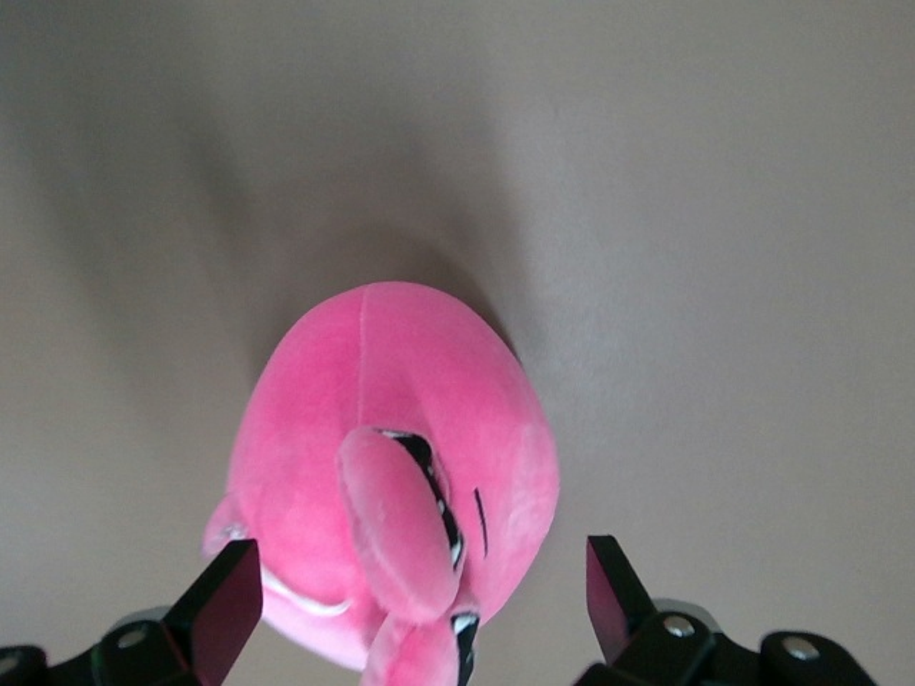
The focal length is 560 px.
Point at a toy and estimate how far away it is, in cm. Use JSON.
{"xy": [392, 486], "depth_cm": 16.4}
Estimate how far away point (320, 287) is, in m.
0.31
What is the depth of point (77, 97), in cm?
29.9
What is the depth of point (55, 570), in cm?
36.2
